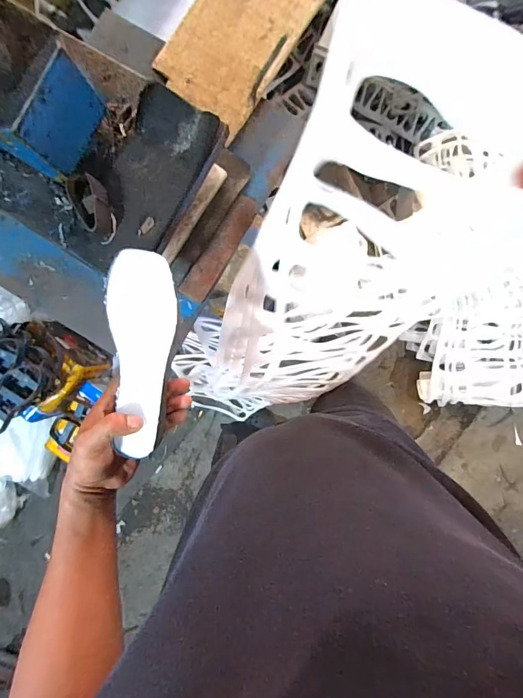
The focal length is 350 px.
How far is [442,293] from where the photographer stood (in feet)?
3.816

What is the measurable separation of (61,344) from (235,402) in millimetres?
602

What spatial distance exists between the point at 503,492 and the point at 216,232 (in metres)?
1.305

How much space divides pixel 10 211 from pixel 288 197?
388 millimetres

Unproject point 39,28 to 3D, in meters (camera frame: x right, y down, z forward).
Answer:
(-0.201, -0.289, 0.317)

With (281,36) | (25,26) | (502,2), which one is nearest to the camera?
(25,26)

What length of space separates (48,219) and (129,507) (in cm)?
119.5

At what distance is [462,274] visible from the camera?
3.740ft

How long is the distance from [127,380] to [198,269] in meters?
0.262

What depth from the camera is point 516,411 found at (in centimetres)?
122.8

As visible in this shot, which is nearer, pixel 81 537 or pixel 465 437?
pixel 81 537

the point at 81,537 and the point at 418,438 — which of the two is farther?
the point at 418,438

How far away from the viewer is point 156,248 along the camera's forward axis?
0.464 m

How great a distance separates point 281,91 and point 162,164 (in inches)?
10.60

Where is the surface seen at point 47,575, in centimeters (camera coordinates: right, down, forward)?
(-21.7, 23.1, 35.8)

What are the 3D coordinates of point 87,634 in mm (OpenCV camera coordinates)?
(-165, 270, 333)

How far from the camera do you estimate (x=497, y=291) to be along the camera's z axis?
46.51 inches

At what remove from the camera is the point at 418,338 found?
123.7 centimetres

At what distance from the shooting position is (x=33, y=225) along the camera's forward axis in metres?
0.493

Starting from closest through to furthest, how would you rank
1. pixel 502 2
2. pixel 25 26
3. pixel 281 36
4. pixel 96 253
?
pixel 25 26
pixel 96 253
pixel 281 36
pixel 502 2

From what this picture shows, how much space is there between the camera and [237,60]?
56.7 centimetres

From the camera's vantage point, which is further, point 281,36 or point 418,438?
point 418,438

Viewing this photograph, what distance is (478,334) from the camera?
1208mm
